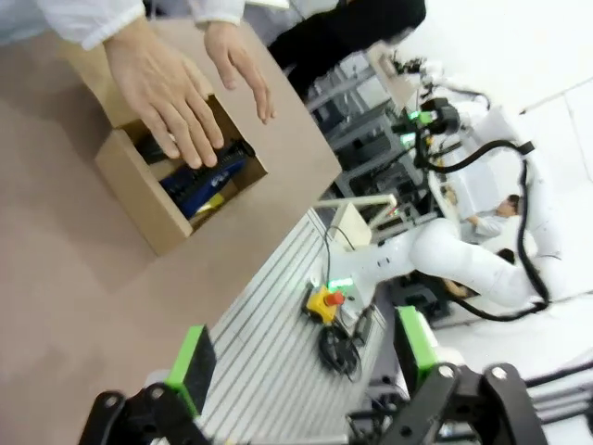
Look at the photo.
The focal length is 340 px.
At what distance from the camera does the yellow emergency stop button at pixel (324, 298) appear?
I'd estimate 34.4 in.
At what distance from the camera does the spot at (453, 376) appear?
I'd estimate 3.6 in.
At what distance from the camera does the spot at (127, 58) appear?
I'd estimate 11.8 in.
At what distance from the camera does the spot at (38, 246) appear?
I'd estimate 13.0 in.
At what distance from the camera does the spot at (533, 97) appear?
I'd estimate 122.4 in.
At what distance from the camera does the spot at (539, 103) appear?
I'd estimate 121.9 in.
